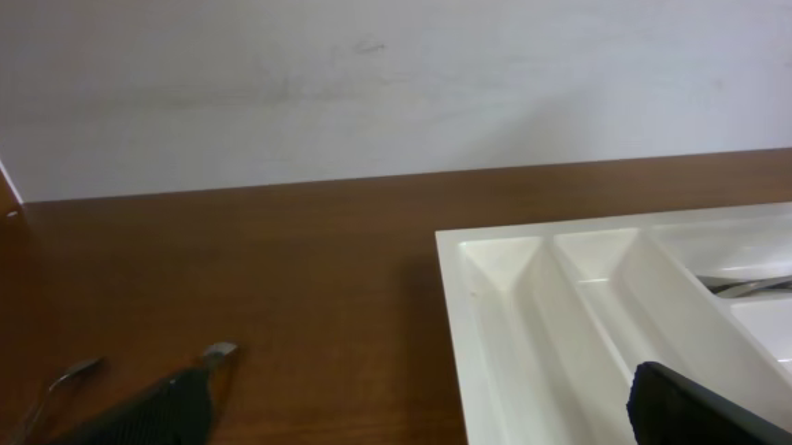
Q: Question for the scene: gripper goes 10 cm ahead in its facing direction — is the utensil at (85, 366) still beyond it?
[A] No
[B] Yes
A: [B] Yes
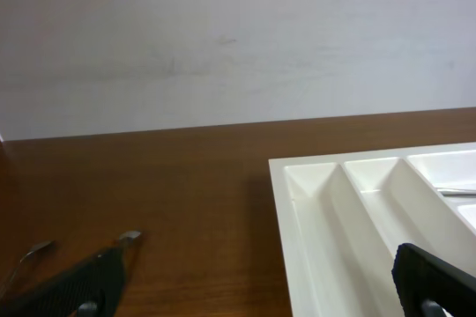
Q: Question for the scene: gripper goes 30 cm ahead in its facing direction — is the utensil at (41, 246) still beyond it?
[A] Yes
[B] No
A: [B] No
